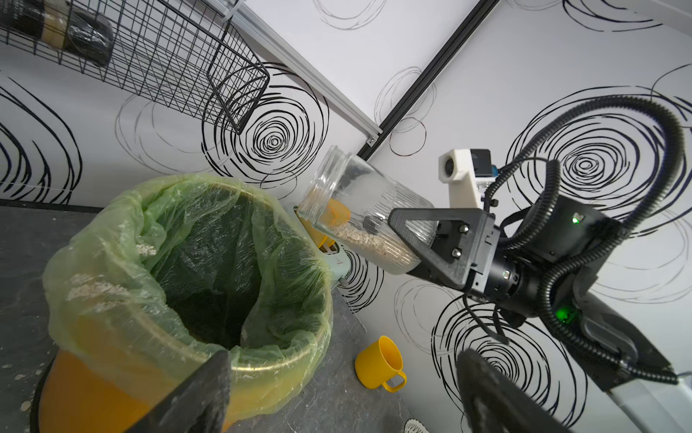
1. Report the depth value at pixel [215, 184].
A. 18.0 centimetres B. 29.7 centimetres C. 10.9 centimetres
B
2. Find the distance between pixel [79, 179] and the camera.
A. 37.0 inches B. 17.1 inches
B
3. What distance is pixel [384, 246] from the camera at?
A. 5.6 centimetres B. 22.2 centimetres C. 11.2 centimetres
B
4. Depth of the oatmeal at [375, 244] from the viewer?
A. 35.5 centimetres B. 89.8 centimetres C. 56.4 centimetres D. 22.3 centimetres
D
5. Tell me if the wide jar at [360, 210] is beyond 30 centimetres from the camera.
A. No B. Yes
A
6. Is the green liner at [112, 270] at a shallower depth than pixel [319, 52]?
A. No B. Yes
B
